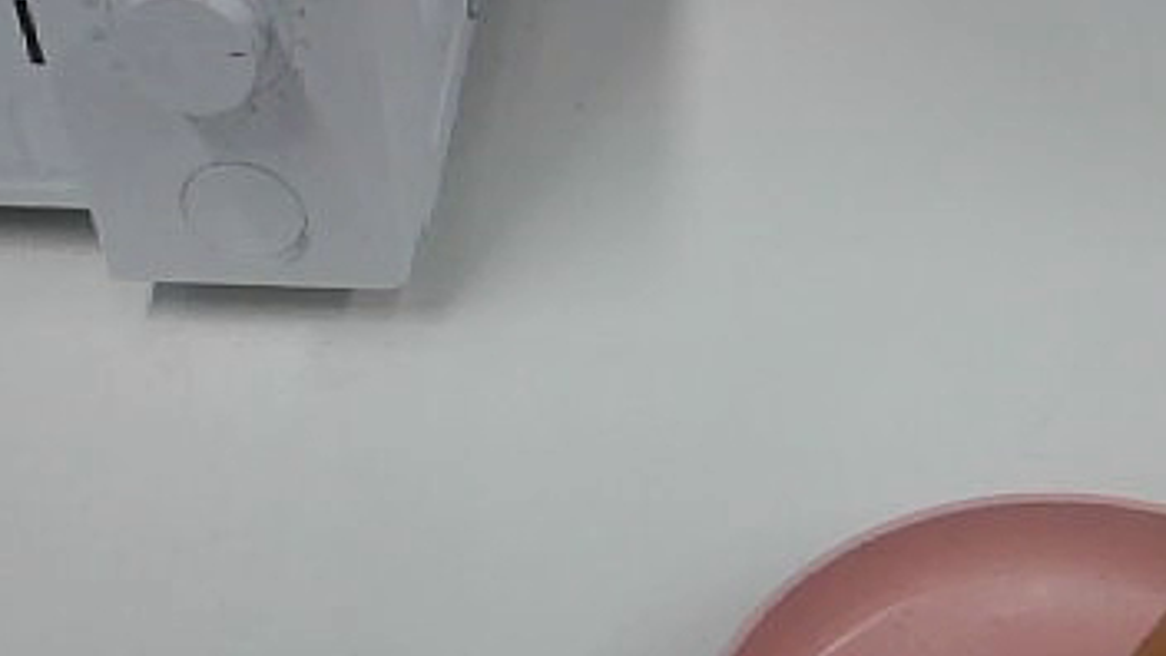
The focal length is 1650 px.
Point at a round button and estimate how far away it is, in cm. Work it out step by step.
Pixel: (246, 213)
Edge pixels: (183, 212), (303, 212)
Apparent span = 303 - 183 = 120 px
Physical span ≈ 3.4 cm
Distance from the camera = focal length * physical span / apparent span = 1650 * 3.4 / 120 = 46.8 cm
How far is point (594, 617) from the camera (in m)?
0.430
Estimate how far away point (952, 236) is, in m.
0.540
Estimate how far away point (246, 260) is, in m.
0.484
